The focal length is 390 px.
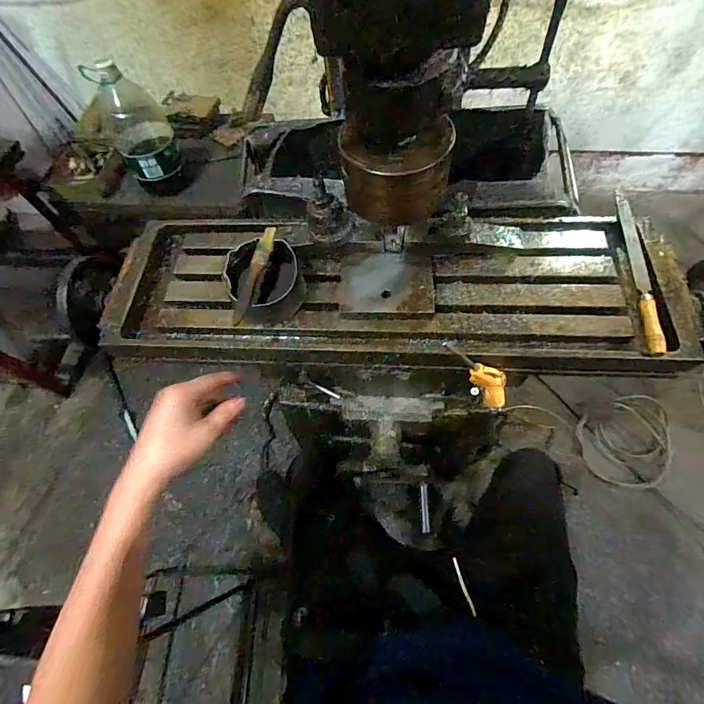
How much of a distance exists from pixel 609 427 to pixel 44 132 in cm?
254.5

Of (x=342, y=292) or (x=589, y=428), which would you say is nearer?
(x=342, y=292)

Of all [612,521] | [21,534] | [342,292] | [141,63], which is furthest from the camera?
[141,63]

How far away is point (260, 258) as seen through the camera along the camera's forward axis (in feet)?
1.720

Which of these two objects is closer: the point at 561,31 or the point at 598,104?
the point at 561,31

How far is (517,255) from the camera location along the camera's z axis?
55.9 centimetres

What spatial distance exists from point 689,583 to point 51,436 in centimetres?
211.7

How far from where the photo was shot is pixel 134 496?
13.35 inches

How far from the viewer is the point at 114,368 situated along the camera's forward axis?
1.511m

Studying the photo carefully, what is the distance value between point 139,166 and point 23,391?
35.90 inches

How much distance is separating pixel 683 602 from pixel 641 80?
5.499ft

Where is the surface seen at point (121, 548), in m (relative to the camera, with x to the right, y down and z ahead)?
(-0.192, 0.163, 0.330)

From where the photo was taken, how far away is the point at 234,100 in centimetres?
170.0

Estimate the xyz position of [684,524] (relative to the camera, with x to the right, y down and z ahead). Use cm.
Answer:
(100.5, 52.1, 118.8)

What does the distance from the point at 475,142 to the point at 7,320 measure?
1.762 m

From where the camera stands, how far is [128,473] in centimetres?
34.2

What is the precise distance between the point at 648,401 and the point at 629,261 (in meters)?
0.915

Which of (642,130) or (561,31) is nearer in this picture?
(561,31)

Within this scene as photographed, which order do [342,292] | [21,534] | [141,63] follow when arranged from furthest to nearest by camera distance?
[141,63]
[21,534]
[342,292]

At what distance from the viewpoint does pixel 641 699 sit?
1.030 metres

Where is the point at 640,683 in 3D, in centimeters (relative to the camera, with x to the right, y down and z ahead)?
(76.2, 87.3, 104.5)

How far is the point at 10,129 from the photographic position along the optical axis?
1.638 metres

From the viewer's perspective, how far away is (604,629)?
1129mm
